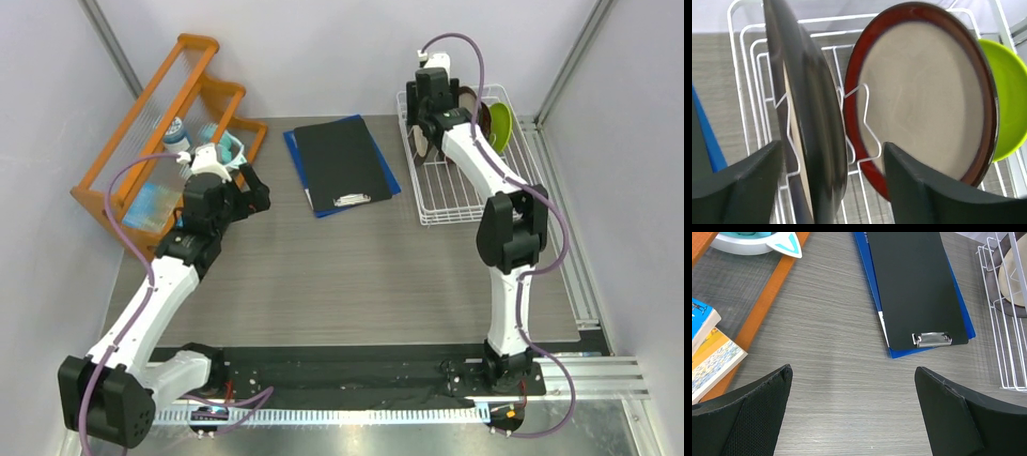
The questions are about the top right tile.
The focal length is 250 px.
The forward distance from the fingertips along the gripper's axis to the dark red rimmed plate seen at (924, 91) is 8.4 cm.
The distance from the fingertips to the lime-green bowl seen at (1011, 104) is 22.8 cm.
Distance from the claw tips to the dark brown-grey rimmed plate seen at (812, 141) is estimated at 3.3 cm.
